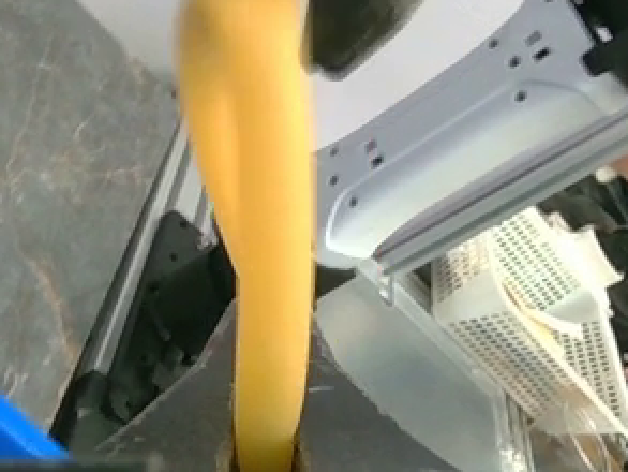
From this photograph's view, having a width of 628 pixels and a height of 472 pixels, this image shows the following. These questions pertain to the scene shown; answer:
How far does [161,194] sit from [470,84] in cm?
30.5

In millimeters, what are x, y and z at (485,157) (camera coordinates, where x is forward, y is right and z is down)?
(455, 92, -42)

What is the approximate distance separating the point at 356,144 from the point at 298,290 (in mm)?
409

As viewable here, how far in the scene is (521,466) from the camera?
960mm

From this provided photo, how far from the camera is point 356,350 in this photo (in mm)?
794

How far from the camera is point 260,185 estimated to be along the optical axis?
0.247 ft

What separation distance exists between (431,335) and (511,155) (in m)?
0.51

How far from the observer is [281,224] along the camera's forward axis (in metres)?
0.08

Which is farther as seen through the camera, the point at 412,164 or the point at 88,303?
the point at 88,303

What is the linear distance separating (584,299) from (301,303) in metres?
1.19

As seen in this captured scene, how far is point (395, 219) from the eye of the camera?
1.610ft

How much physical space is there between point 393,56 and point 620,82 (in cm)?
41.2

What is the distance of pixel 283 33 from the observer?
2.88 inches

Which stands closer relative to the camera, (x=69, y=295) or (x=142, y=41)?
(x=69, y=295)

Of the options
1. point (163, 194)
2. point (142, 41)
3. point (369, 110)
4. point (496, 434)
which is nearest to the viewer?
point (163, 194)

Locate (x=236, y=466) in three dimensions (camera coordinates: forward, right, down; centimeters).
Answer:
(7.5, -0.7, 2.0)

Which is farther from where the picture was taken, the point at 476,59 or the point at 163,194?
the point at 163,194

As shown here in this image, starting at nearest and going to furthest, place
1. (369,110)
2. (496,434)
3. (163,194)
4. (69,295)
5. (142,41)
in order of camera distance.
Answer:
1. (69,295)
2. (163,194)
3. (142,41)
4. (369,110)
5. (496,434)

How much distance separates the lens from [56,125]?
1.986 feet

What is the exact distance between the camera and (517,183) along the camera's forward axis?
86.0cm

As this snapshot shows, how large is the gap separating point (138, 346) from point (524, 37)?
30.5 centimetres

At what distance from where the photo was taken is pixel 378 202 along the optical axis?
0.48 m

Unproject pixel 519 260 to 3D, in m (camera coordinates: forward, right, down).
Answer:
(1.170, 0.282, 0.033)
